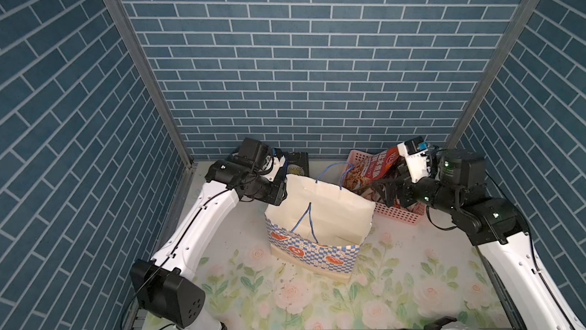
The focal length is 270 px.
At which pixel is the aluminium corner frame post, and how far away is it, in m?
(148, 68), 0.920 m
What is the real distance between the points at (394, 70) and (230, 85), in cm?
59.7
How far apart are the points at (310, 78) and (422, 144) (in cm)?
56.4
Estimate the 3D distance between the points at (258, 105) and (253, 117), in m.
0.062
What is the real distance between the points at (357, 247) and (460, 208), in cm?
27.4
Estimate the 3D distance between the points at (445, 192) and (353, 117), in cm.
65.4
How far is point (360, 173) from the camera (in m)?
1.064
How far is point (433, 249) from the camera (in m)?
0.956
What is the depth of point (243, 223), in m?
1.021
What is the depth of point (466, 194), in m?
0.471
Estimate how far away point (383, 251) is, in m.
0.955
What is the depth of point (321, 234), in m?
0.979
